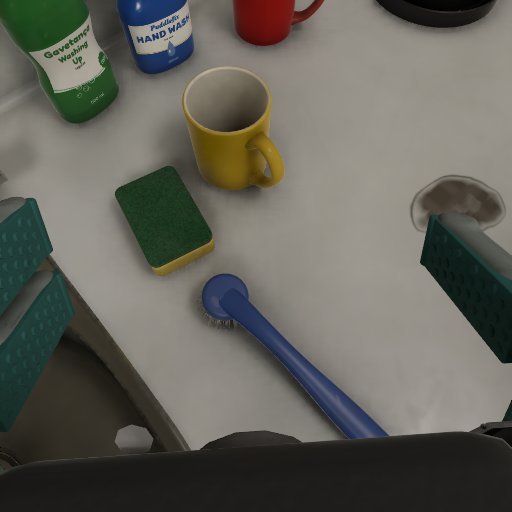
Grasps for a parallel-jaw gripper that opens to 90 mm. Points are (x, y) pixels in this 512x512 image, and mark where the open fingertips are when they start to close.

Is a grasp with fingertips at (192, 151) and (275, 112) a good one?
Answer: Yes

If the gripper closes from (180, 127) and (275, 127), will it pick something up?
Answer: Yes

